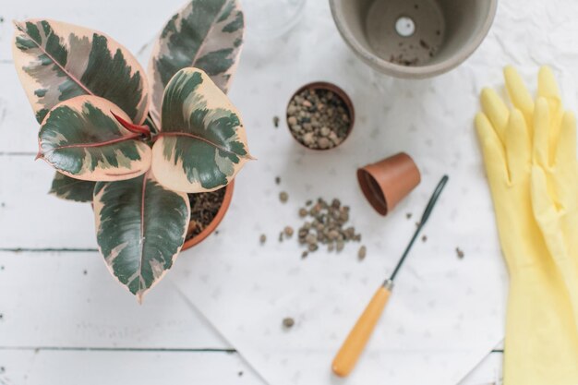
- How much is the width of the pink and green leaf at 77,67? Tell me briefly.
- Around 0.080 m across.
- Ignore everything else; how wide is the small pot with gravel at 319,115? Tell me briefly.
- 0.066 m
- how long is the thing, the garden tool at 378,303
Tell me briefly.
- Looks like 0.217 m.
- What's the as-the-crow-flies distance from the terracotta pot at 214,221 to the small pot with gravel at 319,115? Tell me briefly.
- Approximately 0.151 m.
